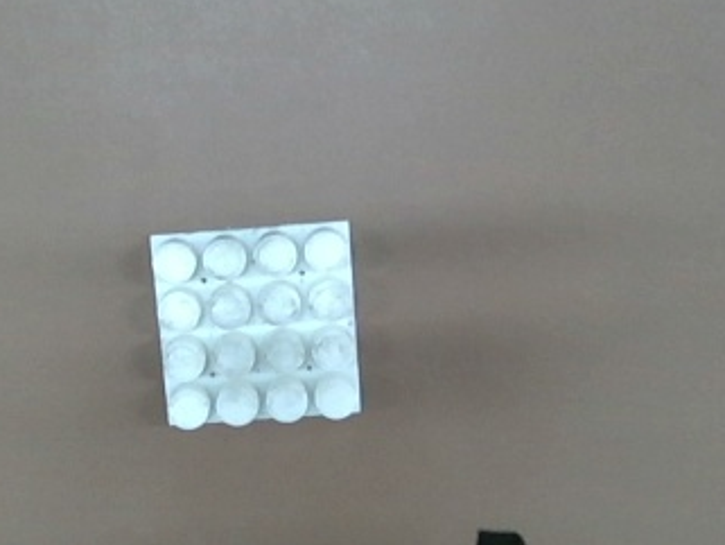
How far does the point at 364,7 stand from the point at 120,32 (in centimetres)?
15.1

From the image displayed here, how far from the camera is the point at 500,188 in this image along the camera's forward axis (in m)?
0.563

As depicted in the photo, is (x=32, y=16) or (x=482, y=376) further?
(x=482, y=376)

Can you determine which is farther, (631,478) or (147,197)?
(631,478)

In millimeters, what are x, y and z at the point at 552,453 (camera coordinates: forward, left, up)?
(601, -125, -120)

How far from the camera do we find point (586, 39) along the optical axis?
54.7 centimetres

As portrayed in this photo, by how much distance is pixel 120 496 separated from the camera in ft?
1.916

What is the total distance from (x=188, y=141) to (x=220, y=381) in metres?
0.153

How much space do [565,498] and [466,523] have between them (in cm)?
6.9

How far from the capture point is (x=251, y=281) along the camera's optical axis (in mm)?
547

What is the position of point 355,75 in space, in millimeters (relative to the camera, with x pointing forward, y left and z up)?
(541, 5, 122)

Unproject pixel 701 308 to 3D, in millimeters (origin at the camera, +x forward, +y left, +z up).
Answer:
(589, -218, -23)

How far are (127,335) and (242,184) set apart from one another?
12.5 cm

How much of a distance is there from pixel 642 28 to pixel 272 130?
0.237 meters

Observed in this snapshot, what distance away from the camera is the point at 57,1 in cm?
51.5

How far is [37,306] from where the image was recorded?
1.816ft

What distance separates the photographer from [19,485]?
1.890 ft

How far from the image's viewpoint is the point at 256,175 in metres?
0.549

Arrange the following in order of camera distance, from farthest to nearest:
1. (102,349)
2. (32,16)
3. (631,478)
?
1. (631,478)
2. (102,349)
3. (32,16)

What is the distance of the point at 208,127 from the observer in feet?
1.772

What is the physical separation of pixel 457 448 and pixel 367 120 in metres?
0.225

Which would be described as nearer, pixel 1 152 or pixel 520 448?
pixel 1 152

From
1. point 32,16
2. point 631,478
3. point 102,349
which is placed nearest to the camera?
point 32,16
